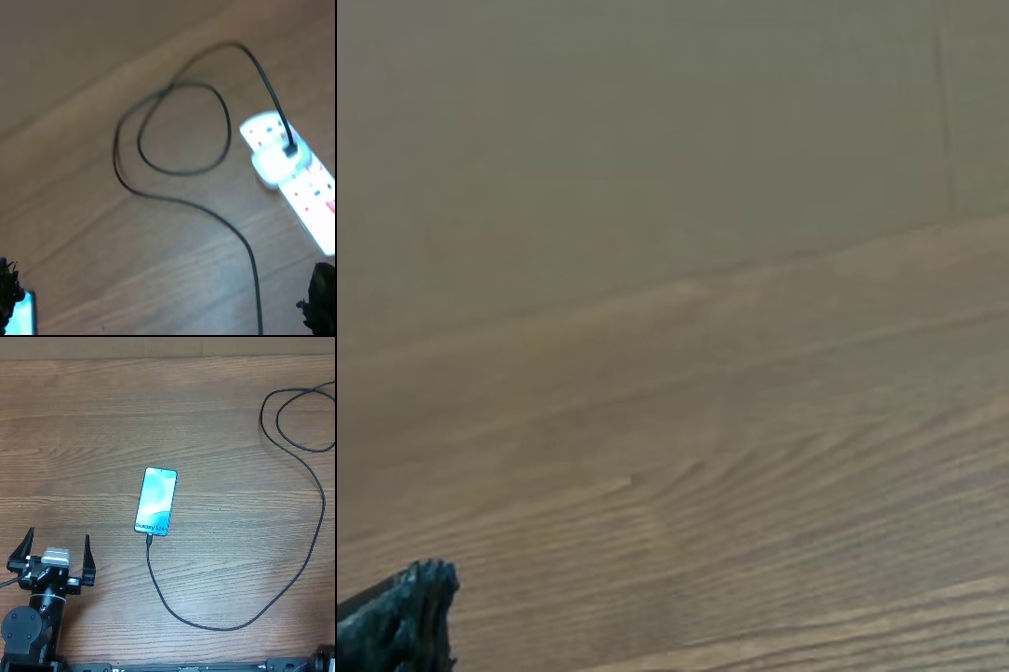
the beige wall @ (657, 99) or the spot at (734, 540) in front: spot at (734, 540)
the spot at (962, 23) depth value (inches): 20.7
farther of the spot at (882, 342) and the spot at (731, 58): spot at (731, 58)
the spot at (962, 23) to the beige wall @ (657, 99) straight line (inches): 9.3
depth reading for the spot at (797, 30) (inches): 21.3
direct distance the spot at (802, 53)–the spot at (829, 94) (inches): 1.4
